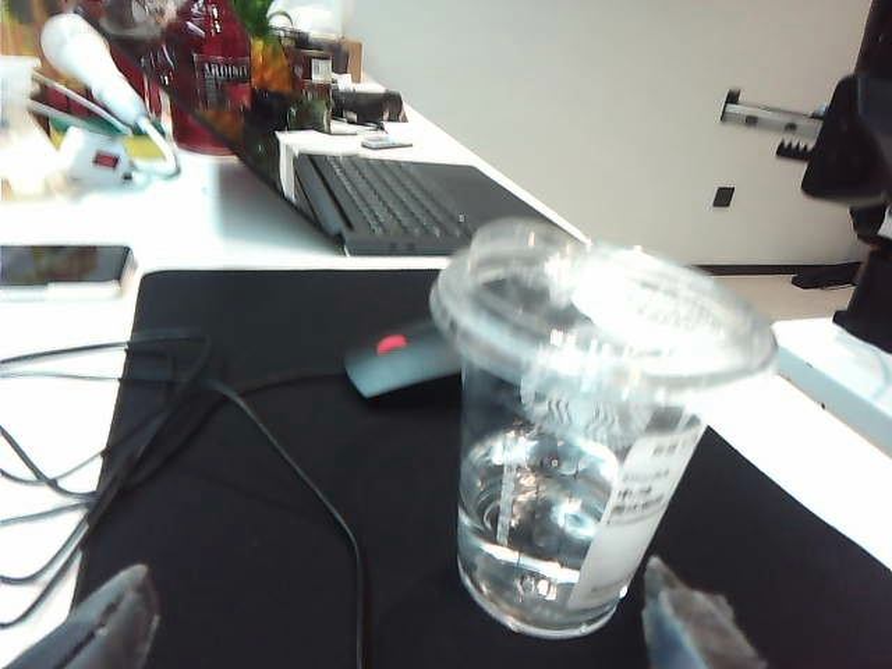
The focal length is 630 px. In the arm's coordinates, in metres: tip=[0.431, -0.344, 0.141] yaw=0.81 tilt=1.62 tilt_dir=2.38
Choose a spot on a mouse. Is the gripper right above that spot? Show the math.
Mouse: at (397, 365)
Spot straight below the gripper: below the image
Offset right in the image: about -0.018 m
Offset up in the image: about 0.205 m
Image right, in the arm's axes = (cos(yaw), sin(yaw)) = (cos(0.81), sin(0.81)) = (0.689, 0.724)
Image up, in the arm's axes = (-sin(yaw), cos(yaw)) = (-0.724, 0.689)
Move = offset right * image right + offset up * image up = -0.018 * (0.689, 0.724) + 0.205 * (-0.724, 0.689) = (-0.161, 0.128) m
Goal = tip + move = (0.431, -0.344) + (-0.161, 0.128) = (0.270, -0.216) m
Distance to move = sqrt((-0.161)^2 + 0.128^2) = 0.206 m
Lined up (within 0.02 m)? 0.206 >= 0.02, so no
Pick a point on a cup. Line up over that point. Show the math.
Cup: at (593, 434)
Spot straight below the gripper: below the image
Offset right in the image: about 0.043 m
Offset up in the image: about 0.061 m
Image right, in the arm's axes = (cos(yaw), sin(yaw)) = (cos(0.81), sin(0.81)) = (0.689, 0.724)
Image up, in the arm's axes = (-sin(yaw), cos(yaw)) = (-0.724, 0.689)
Move = offset right * image right + offset up * image up = 0.043 * (0.689, 0.724) + 0.061 * (-0.724, 0.689) = (-0.015, 0.073) m
Goal = tip + move = (0.431, -0.344) + (-0.015, 0.073) = (0.416, -0.271) m
Distance to move = sqrt((-0.015)^2 + 0.073^2) = 0.075 m
Lined up before the move (within 0.02 m)? 0.075 >= 0.02, so no
